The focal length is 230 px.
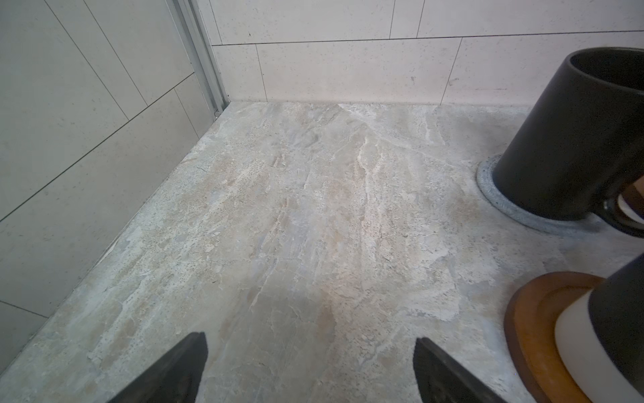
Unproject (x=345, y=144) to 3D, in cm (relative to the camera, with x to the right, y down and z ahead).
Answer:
(4.5, -8.6, 30.4)

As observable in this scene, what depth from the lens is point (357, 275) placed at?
7.47 inches

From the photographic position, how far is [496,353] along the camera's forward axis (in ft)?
0.486

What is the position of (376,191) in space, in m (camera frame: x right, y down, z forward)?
(0.071, -0.022, 0.247)

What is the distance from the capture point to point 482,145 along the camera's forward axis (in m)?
0.279

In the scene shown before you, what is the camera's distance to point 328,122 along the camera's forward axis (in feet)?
1.123

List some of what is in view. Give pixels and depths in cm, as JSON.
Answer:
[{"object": "grey-blue woven coaster", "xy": [501, 205], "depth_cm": 21.4}]

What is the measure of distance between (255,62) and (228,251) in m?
0.339

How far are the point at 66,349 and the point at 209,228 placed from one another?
13.2 centimetres

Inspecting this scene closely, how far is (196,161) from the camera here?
30.8 centimetres

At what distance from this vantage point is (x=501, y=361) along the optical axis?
0.477 ft

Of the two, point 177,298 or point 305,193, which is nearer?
point 177,298

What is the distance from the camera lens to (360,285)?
184 millimetres

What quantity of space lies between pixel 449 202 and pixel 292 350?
0.641 feet

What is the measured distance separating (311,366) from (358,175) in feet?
0.611

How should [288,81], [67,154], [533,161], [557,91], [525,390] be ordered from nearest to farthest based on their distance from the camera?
[525,390], [557,91], [533,161], [67,154], [288,81]

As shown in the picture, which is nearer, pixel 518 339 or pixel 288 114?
pixel 518 339

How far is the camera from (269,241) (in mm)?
219
